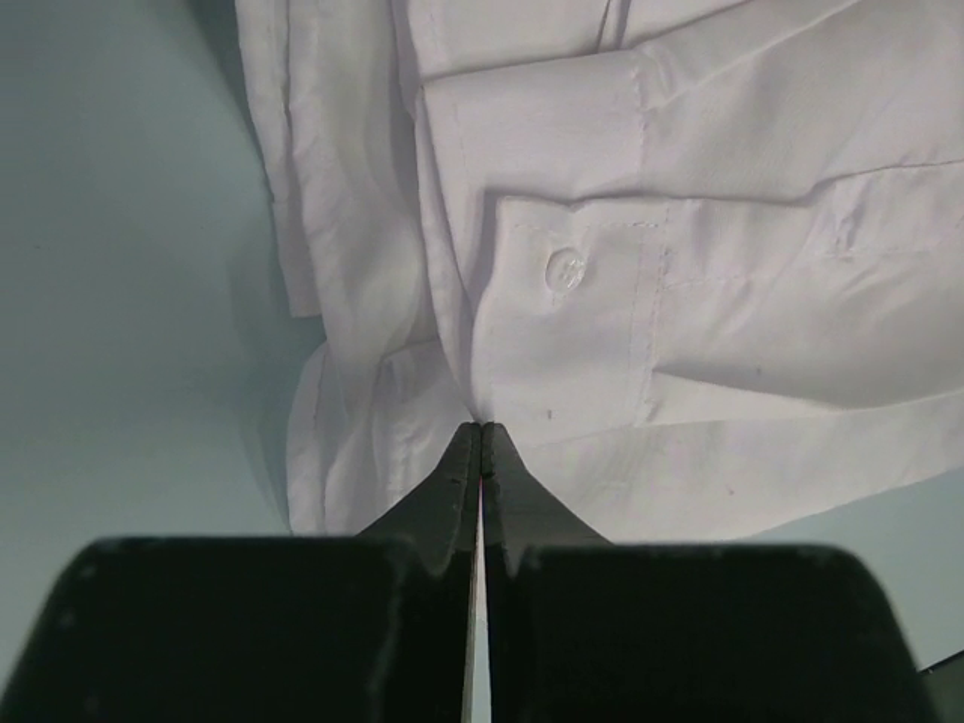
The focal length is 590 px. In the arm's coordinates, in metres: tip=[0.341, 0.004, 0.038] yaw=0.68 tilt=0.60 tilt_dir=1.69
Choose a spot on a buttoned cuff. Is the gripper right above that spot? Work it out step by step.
Buttoned cuff: at (567, 271)
Where the gripper would land: (474, 413)
Offset right in the image ≈ 0.026 m
Offset up in the image ≈ 0.035 m
Image right, in the arm's axes = (cos(yaw), sin(yaw)) = (cos(0.68), sin(0.68)) = (0.778, 0.629)
Image up, in the arm's axes = (-sin(yaw), cos(yaw)) = (-0.629, 0.778)
Move = offset right × image right + offset up × image up = 0.026 × (0.778, 0.629) + 0.035 × (-0.629, 0.778) = (-0.002, 0.044) m
Target = tip + move = (0.341, 0.004) + (-0.002, 0.044) = (0.339, 0.048) m
Length of the move = √((-0.002)² + 0.044²) = 0.044 m
Lined up (within 0.02 m)? 0.044 ≥ 0.02, so no
